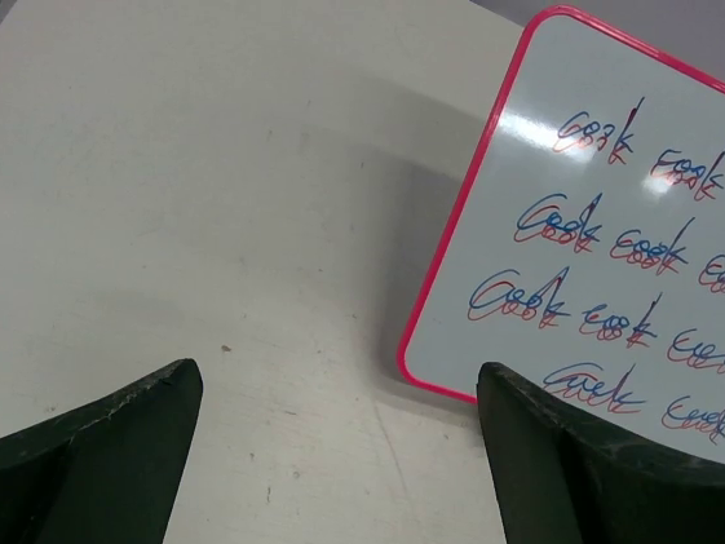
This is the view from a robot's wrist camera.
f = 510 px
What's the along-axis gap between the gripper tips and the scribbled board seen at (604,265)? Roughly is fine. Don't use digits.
Nineteen centimetres.
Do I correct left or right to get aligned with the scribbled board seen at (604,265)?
Right.
